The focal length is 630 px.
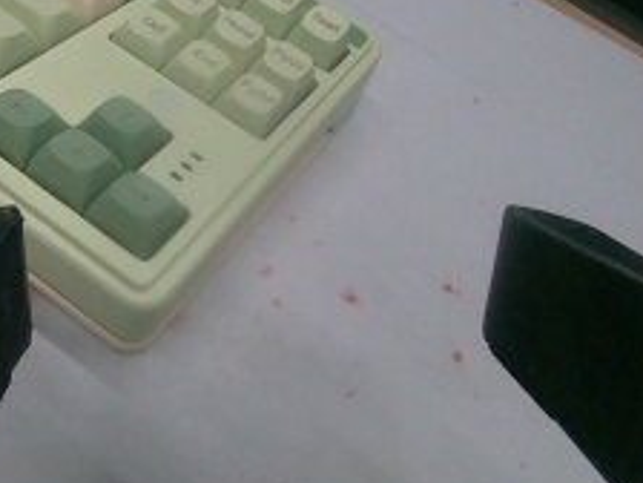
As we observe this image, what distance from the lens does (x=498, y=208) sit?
262 mm

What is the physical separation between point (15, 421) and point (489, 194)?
0.199 m

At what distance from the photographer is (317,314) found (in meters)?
0.185

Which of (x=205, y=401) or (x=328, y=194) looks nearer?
(x=205, y=401)

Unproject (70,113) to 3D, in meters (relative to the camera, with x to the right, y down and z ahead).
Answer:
(-0.067, -0.034, 0.157)

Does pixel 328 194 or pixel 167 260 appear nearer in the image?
pixel 167 260

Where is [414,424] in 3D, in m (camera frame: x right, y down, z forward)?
(0.024, 0.049, 0.178)

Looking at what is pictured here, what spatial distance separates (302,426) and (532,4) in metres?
0.354

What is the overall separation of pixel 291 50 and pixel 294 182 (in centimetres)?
4.4

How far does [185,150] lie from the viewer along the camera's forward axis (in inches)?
6.56

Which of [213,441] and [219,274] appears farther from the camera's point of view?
[219,274]

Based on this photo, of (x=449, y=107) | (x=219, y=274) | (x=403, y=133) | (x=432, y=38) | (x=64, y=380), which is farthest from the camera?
(x=432, y=38)

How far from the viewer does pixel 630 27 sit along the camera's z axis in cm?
154.9

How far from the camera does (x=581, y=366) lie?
8.8 centimetres

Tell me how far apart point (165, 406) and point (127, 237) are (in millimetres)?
42

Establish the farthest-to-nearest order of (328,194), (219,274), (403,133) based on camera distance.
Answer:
(403,133) → (328,194) → (219,274)

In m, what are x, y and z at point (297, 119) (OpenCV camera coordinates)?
(-0.008, -0.037, 0.192)

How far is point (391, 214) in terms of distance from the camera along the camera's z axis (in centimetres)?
22.9

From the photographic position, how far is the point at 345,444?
164 mm

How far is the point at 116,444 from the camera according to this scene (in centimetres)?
13.5

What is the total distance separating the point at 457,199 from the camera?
9.96 inches

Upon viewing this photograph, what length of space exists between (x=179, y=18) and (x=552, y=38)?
0.912ft

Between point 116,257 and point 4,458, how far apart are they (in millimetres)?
49
